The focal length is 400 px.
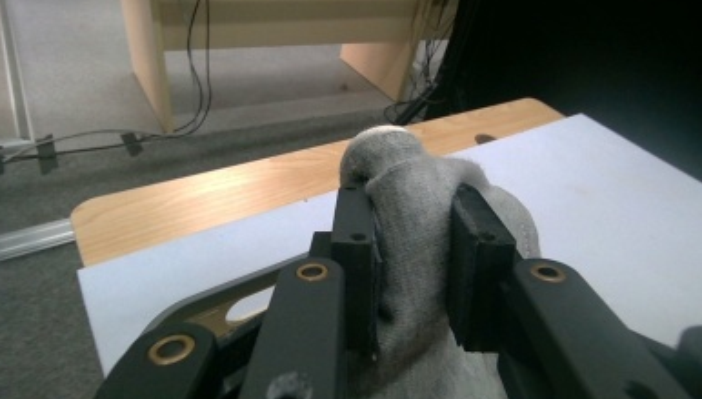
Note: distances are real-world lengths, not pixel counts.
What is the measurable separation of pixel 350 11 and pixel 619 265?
154.8cm

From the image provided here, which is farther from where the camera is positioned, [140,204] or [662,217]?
[662,217]

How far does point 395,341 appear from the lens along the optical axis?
0.086m

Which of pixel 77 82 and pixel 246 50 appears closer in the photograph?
pixel 77 82

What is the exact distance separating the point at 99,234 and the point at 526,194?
1.556 ft

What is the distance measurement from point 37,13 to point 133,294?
2737mm

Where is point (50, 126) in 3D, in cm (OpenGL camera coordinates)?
(-116.0, 28.0, -155.5)

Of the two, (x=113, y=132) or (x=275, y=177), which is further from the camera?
(x=113, y=132)

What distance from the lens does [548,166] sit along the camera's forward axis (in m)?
0.557

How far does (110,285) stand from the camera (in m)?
0.307

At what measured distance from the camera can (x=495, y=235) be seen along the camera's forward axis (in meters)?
0.080

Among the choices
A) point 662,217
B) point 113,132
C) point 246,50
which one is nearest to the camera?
point 662,217

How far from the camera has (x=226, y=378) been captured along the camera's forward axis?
0.066 meters

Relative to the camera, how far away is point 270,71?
7.041 feet

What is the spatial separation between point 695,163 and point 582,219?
73.0 cm

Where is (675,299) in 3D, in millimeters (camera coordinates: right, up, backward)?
(342, -105, -399)

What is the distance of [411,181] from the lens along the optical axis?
0.095 metres

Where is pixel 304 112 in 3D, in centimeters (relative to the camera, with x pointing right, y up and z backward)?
(-21.8, 41.4, -189.0)

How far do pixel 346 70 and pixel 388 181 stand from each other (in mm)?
2355

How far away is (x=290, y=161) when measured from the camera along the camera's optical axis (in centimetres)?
49.5

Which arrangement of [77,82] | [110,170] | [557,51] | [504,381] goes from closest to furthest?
[504,381] < [557,51] < [110,170] < [77,82]

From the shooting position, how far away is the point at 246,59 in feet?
7.230

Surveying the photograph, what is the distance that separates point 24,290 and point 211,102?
1042 mm
